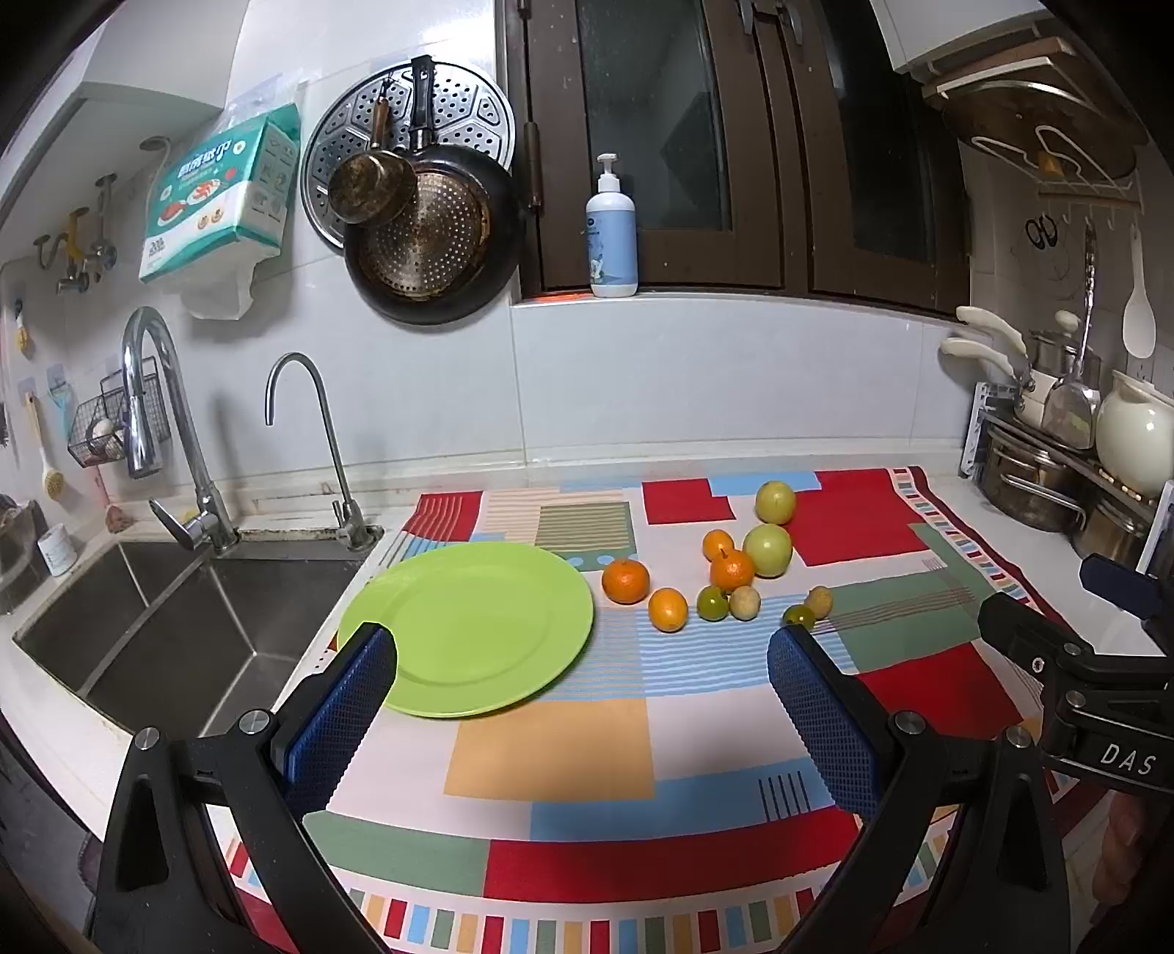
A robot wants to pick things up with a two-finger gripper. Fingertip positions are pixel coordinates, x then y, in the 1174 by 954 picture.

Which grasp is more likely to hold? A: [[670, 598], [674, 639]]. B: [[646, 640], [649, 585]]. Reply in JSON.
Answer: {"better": "A", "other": "slips"}

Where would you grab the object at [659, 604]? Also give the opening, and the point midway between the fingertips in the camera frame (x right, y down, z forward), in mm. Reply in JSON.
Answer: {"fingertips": [[635, 616], [699, 619]], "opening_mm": 54, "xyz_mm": [70, 97, 355]}

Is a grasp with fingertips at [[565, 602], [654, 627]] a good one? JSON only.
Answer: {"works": false, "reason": "misses"}

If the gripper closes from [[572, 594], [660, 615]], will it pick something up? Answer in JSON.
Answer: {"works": false, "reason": "misses"}

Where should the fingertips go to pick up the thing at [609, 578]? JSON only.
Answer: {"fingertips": [[588, 574], [671, 594]]}

